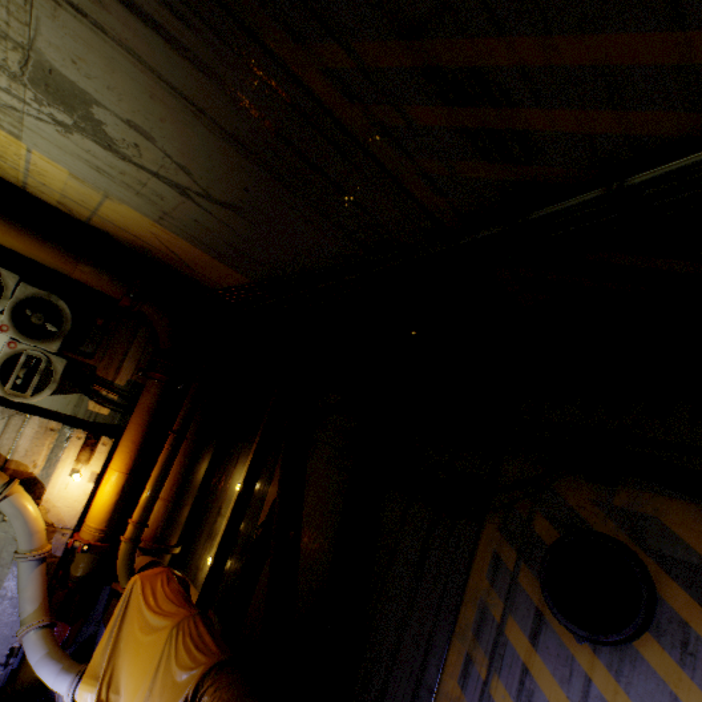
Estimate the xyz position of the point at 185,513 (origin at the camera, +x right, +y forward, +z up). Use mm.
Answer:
(-3001, 7376, -2951)

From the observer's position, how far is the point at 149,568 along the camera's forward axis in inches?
254

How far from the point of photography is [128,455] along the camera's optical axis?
696 cm

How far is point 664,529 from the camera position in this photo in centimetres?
331

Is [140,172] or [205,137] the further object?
[140,172]

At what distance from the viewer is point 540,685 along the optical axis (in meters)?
3.39

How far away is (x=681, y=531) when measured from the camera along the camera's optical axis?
10.6ft

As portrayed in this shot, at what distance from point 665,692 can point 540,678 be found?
34.1 inches

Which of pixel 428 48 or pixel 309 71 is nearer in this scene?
pixel 428 48

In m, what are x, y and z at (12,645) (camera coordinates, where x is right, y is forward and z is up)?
(-5.26, 6.12, -4.57)

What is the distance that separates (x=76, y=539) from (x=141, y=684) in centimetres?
259

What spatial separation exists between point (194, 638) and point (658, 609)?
483cm

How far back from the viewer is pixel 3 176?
19.9ft

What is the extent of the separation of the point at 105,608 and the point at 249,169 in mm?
7315

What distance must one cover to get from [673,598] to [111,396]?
795 cm

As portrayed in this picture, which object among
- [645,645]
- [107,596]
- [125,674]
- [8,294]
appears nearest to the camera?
[645,645]

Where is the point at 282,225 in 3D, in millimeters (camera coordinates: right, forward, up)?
(-760, 4667, 1341)

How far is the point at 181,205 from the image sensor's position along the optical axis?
5.03m

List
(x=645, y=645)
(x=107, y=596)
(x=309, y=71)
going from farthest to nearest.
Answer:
1. (x=107, y=596)
2. (x=645, y=645)
3. (x=309, y=71)

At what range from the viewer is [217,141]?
12.0 ft

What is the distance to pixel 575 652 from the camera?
3.33 metres

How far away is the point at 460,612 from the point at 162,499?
5338 mm
